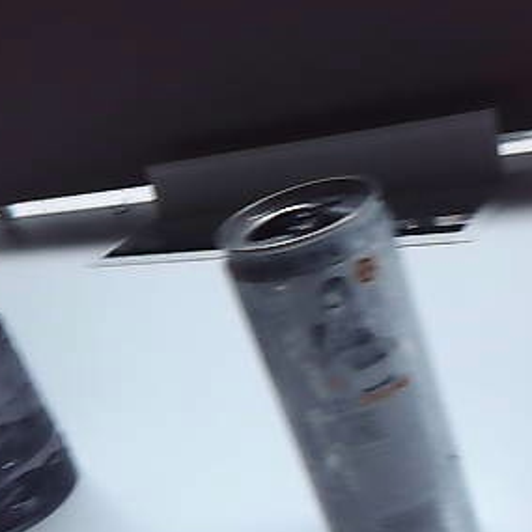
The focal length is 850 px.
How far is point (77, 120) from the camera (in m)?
0.876
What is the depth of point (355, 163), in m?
0.695
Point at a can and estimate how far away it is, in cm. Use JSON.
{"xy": [314, 264], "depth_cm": 25.1}
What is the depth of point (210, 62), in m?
0.742
